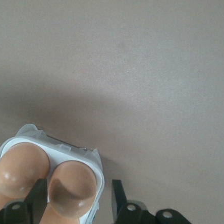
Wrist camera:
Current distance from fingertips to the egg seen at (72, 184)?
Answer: 1 cm
